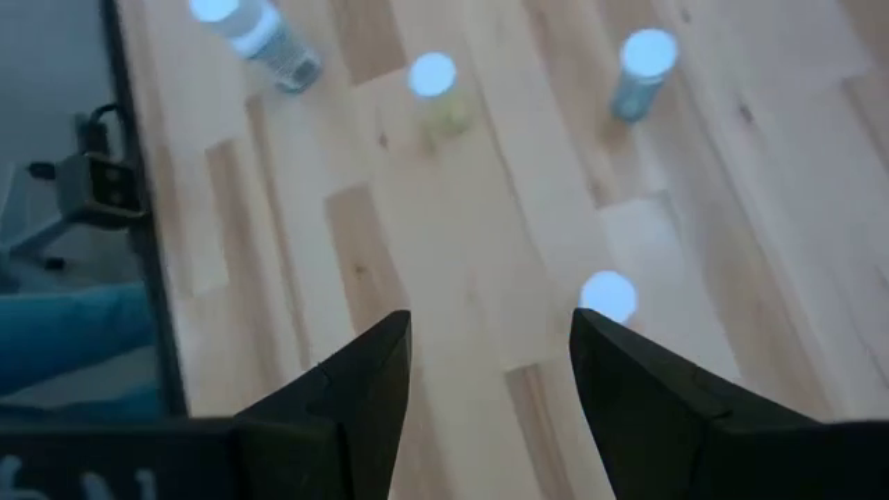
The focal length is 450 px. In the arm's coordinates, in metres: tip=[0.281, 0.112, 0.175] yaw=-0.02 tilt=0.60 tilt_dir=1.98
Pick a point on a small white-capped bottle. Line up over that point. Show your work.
Small white-capped bottle: at (649, 53)
Spot straight below the gripper: (547, 333)
Gap right in the picture ~ 0.060 m
Gap up in the picture ~ 0.142 m
Picture right, in the arm's axes = (cos(yaw), sin(yaw)) = (cos(-0.02), sin(-0.02)) = (1.000, -0.020)
Picture up, in the arm's axes = (-sin(yaw), cos(yaw)) = (0.020, 1.000)
Move = gap right * picture right + gap up * picture up = 0.060 * (1.000, -0.020) + 0.142 * (0.020, 1.000) = (0.063, 0.141) m
New position = tip + move = (0.281, 0.112) + (0.063, 0.141) = (0.344, 0.253) m
Length of the move = sqrt(0.063**2 + 0.141**2) = 0.154 m
Lined up to begin with (within 0.02 m)? 0.154 >= 0.02, so no
